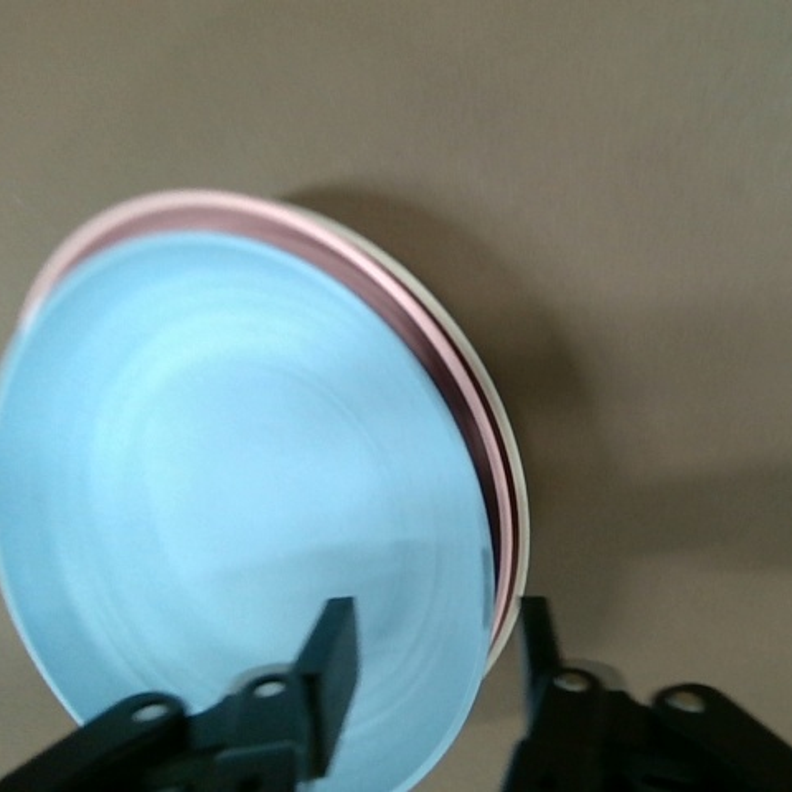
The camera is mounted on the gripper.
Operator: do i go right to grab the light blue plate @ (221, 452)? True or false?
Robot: false
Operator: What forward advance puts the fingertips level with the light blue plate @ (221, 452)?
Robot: 5.1cm
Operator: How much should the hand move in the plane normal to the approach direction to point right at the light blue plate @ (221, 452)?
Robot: left: 7.3cm and up: 3.6cm
